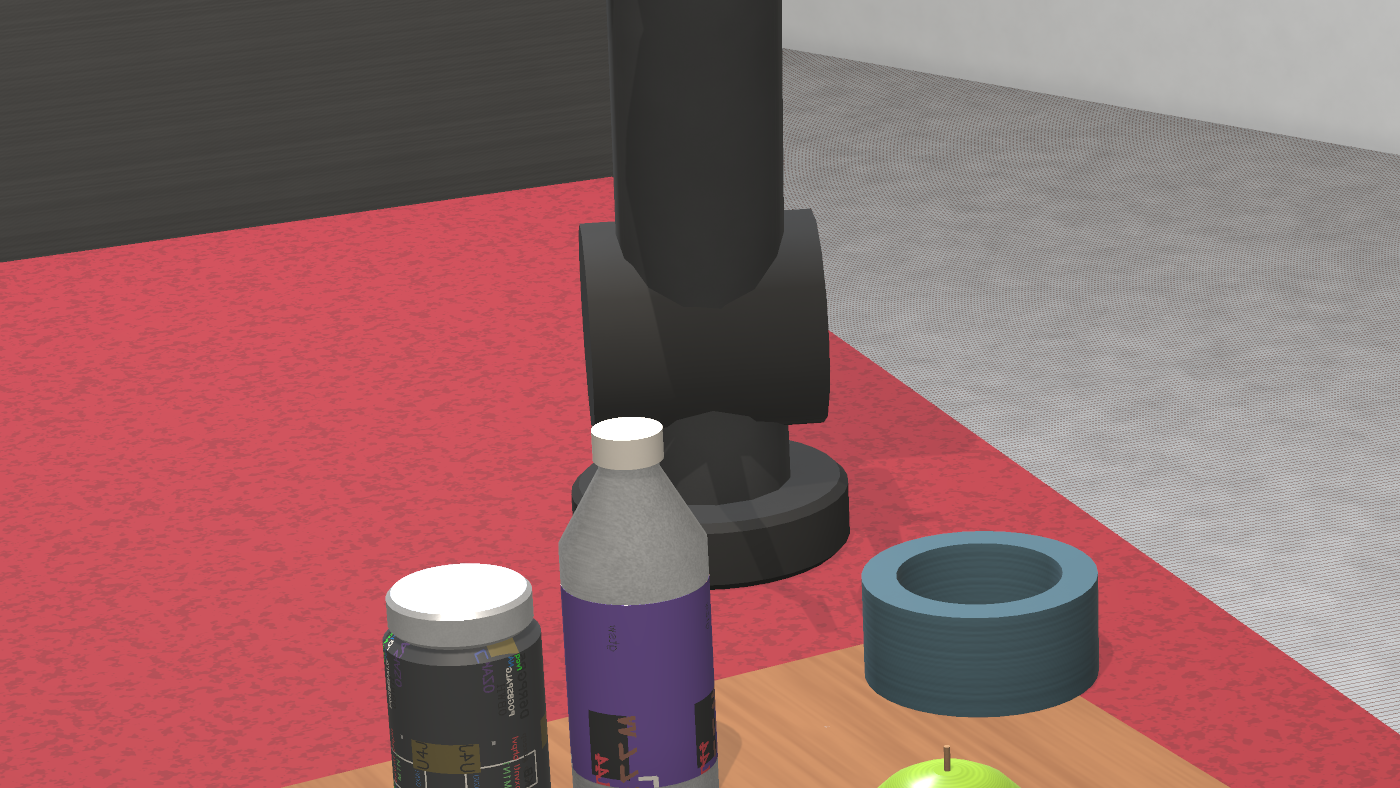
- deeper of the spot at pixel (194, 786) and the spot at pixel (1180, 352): spot at pixel (1180, 352)
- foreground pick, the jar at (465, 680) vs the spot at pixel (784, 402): jar at (465, 680)
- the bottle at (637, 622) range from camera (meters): 1.52
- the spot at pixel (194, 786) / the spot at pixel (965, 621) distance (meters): 0.35
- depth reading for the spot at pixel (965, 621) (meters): 1.62
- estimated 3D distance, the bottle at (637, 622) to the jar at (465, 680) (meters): 0.11
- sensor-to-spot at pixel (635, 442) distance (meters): 1.51
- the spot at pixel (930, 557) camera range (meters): 1.70
